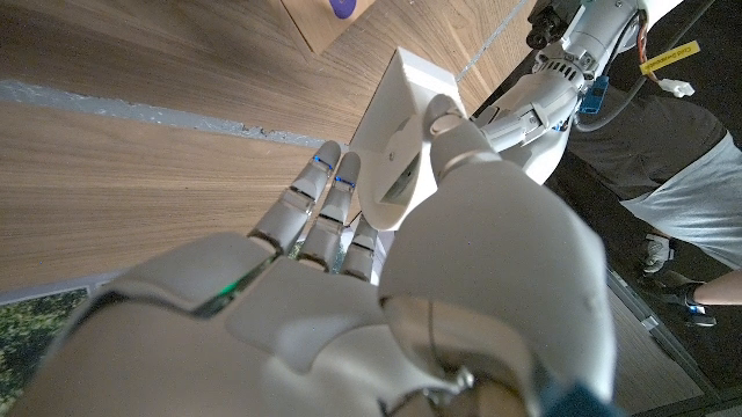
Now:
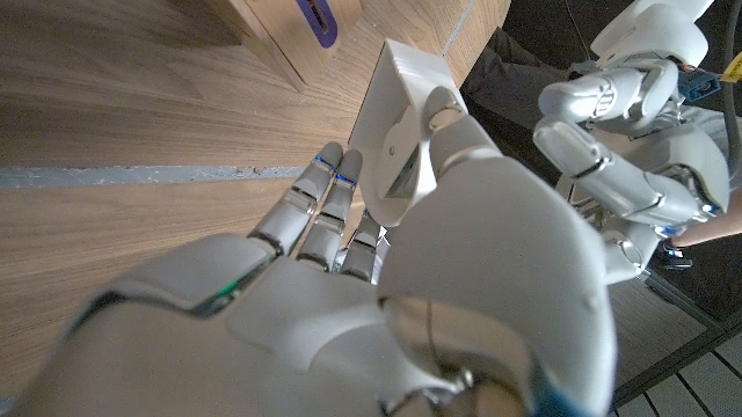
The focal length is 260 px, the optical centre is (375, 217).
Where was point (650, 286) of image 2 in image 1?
[654, 337]
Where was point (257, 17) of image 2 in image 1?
out of view
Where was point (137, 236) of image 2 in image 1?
[136, 172]
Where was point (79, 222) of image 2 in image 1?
[79, 148]
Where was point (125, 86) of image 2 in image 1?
[132, 19]
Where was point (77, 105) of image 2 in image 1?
[80, 31]
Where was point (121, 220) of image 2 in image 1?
[120, 154]
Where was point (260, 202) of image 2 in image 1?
[264, 163]
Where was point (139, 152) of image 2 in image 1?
[143, 90]
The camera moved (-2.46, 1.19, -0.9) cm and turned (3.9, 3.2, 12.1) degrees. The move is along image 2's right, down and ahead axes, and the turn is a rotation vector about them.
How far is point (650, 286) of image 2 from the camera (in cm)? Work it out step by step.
In image 1: (654, 337)
Lens distortion: small, but non-square pixels can throw off triangulation
Depth by eye ≈ 143.2 cm
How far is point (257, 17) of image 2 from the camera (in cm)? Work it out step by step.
In image 1: out of view, so can't triangulate
Depth by eye ≈ 16.3 cm
